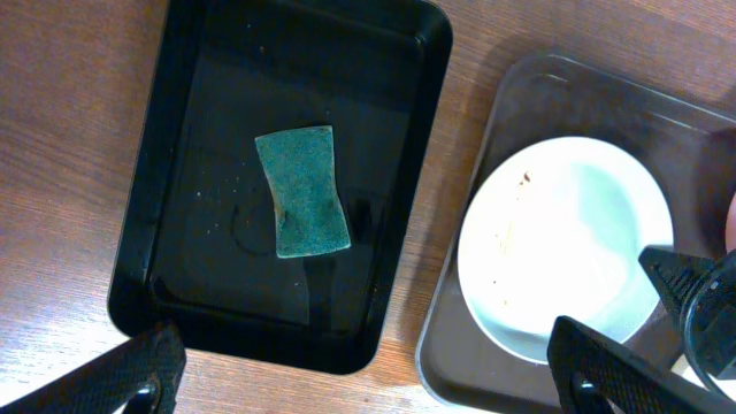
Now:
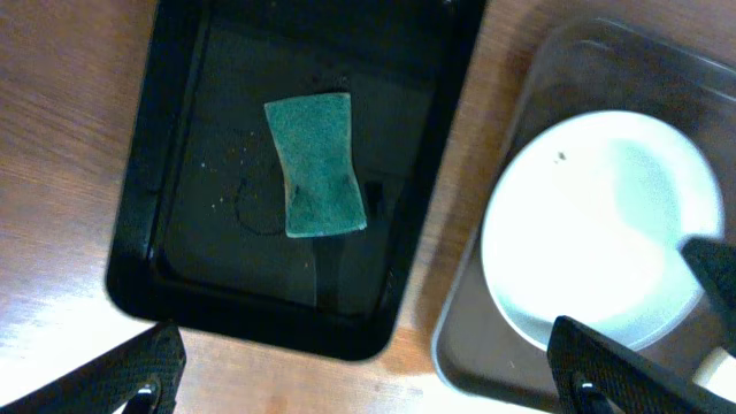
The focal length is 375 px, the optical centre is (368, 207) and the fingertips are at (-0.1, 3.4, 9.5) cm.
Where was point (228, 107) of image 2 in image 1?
[221, 141]
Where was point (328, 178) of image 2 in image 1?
[314, 203]
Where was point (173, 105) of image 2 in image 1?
[171, 140]
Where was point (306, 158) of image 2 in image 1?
[293, 185]
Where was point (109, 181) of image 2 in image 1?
[112, 211]
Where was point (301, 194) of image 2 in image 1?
[290, 219]
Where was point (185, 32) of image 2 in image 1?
[184, 74]
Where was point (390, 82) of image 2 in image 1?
[368, 114]
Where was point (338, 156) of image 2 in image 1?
[323, 183]
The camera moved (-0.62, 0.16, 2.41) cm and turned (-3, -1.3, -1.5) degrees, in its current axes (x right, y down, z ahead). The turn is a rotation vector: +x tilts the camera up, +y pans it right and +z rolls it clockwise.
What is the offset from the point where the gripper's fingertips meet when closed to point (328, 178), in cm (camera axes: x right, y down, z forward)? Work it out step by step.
In image 1: (314, 203)
Lens distortion: small
Corrected for the turn = (314, 203) rotated by (3, 1.3, 1.5) degrees = (323, 182)
Shift in x = 323 - 328 = -5 px, too small to triangulate
Estimated depth ≈ 24.6 cm
Right of the camera = (x - centre x) · depth / focal length = (328 - 368) · 24.6 / 375 = -2.6 cm
Down from the camera = (y - centre y) · depth / focal length = (178 - 207) · 24.6 / 375 = -1.9 cm
From the fingertips = (right, down, depth) - fingertips = (-2.6, -1.9, 24.6) - (-0.1, 3.4, 9.5) = (-2.5, -5.3, 15.1) cm
Between the fingers? no
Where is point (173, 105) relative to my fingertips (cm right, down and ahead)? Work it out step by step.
In image 1: (171, 140)
Lens distortion: small, but there's too little parallax to triangulate reliably
Estimated depth ≈ 25.0 cm
Right of the camera ≈ -13.2 cm
Down from the camera ≈ -6.9 cm
From the fingertips = (right, down, depth) - fingertips = (-13.2, -6.9, 25.0) - (-0.1, 3.4, 9.5) = (-13.1, -10.3, 15.5) cm
Between the fingers? no
